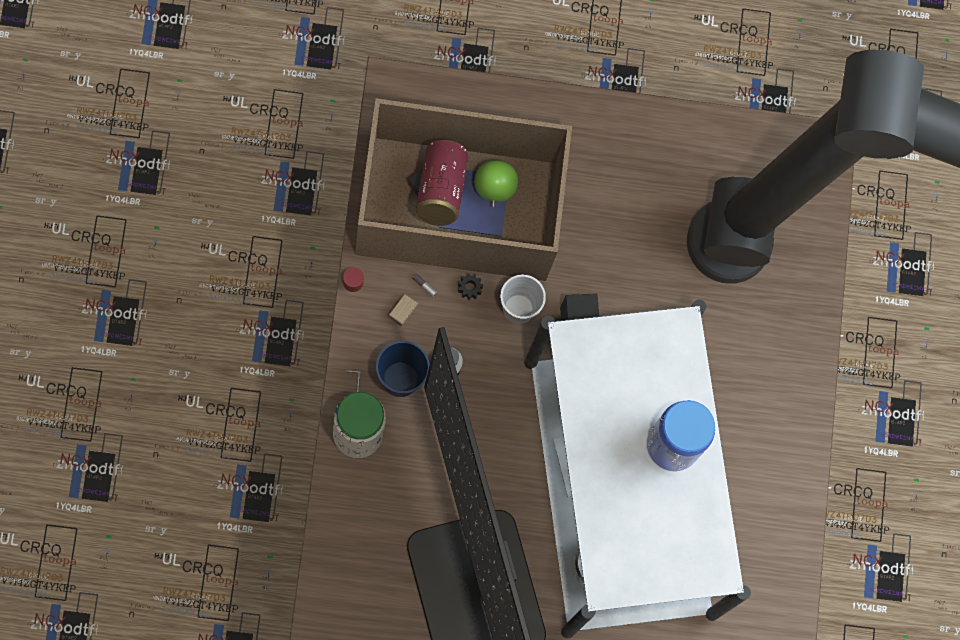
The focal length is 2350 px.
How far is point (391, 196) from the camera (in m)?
3.675
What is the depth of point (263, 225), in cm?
445.6
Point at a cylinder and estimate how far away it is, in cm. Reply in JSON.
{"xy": [353, 279], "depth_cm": 361.0}
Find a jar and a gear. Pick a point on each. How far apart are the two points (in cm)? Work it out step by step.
Jar: pixel (359, 424), depth ≈ 343.2 cm
Gear: pixel (470, 292), depth ≈ 363.1 cm
Offset across the image ≈ 25.4 cm
Depth offset = 363.1 − 343.2 = 19.9 cm
Straight-line distance = √(offset across the image² + depth offset²) = √(25.4² + 19.9²) = 32.3 cm
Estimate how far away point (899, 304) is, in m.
4.514
